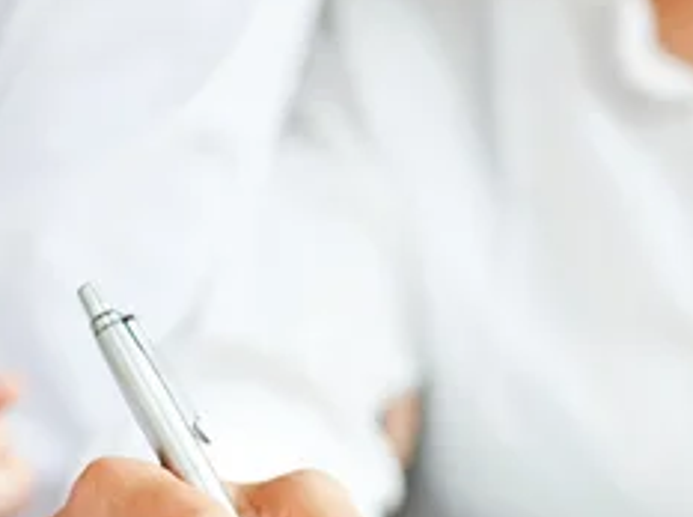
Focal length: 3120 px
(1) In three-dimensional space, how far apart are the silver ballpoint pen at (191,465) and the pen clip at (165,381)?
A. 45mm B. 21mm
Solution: B.
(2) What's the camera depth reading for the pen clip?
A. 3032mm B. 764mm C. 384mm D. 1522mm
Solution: B.
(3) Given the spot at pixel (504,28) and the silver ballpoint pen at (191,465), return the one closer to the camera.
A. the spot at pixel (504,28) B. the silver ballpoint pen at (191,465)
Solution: B.
